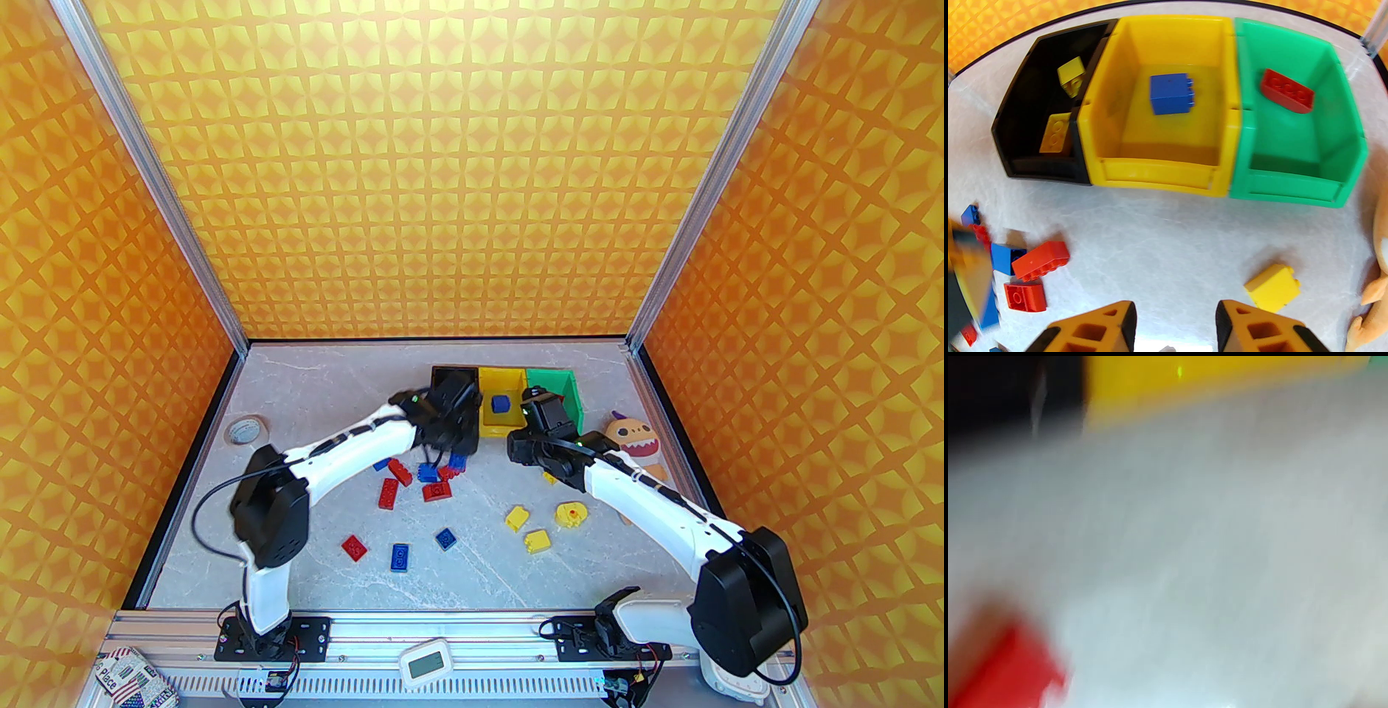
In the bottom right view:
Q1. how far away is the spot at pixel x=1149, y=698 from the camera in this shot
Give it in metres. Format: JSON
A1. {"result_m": 0.218}

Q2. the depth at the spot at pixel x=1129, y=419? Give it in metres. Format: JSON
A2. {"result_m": 0.213}

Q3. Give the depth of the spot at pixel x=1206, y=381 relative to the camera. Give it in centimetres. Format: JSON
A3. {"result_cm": 18.7}

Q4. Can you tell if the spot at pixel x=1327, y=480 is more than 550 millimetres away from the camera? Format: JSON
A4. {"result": false}

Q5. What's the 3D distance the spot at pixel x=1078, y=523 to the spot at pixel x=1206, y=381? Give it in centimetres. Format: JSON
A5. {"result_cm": 6.9}

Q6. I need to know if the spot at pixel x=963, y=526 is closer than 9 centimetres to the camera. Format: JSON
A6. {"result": false}

